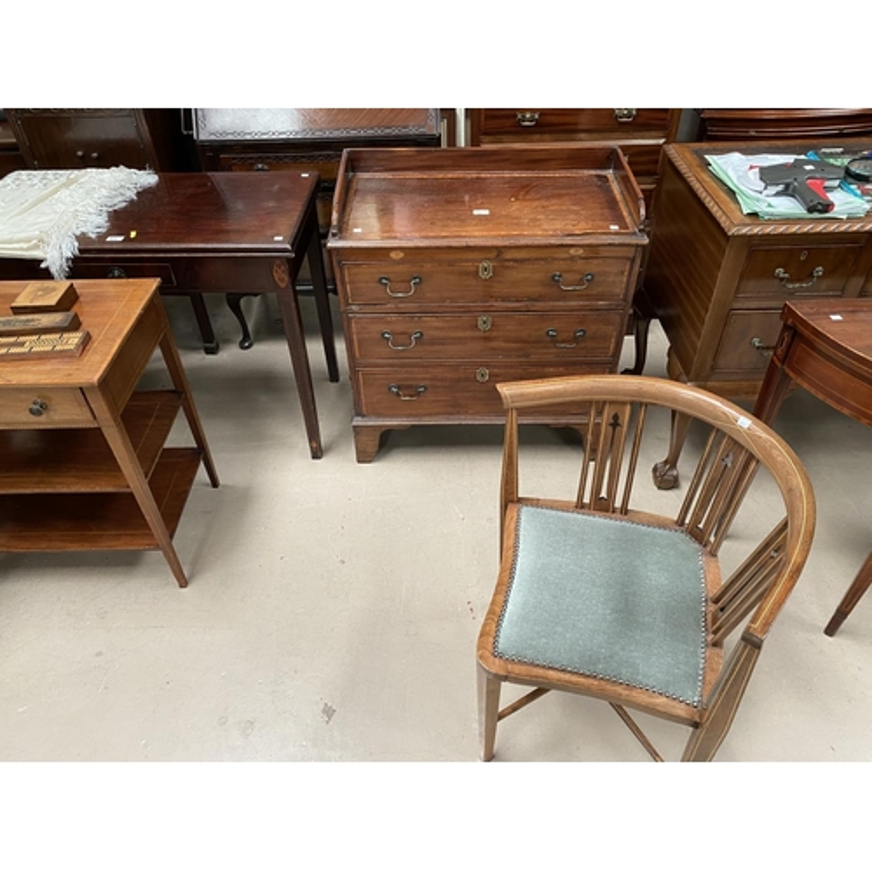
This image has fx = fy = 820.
(1) please estimate depth for the middle drawer at x=485, y=337
Solution: 7.4 ft
(2) Of the two, the bottom drawer at x=449, y=389 and the wooden armchair, which is closest to the camera?
Solution: The wooden armchair
(3) Looking at this photo, is the spot at x=867, y=117 farther from the camera than the top drawer of chest at x=490, y=279? Reply YES or NO.
Solution: YES
(4) What's the z-distance of the mahogany chest of drawers at x=478, y=276 from the camera?
Solution: 7.0 ft
(5) Need to know how much deeper the spot at x=466, y=456 is than the spot at x=504, y=234.
Solution: 1.5 ft
(6) In this picture, how far from the camera is the spot at x=290, y=722?
Solution: 6.3 ft
